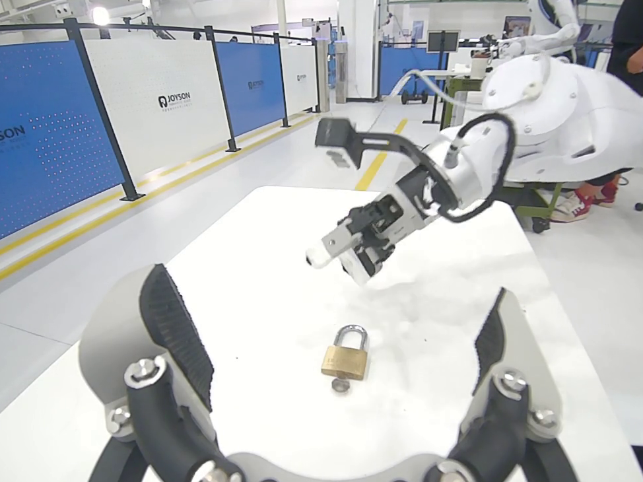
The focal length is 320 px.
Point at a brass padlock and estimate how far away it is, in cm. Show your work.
Pixel: (343, 362)
Edges: (328, 348), (367, 354)
Size in pixels = √((367 − 328)² + (354 − 348)²) = 39 px
True size ≈ 4.3 cm
Depth = focal length × true size / size in pixels = 320 × 4.3 / 39 = 35.3 cm
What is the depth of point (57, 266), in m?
1.60
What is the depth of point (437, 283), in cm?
45.7
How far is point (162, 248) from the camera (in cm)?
180.1
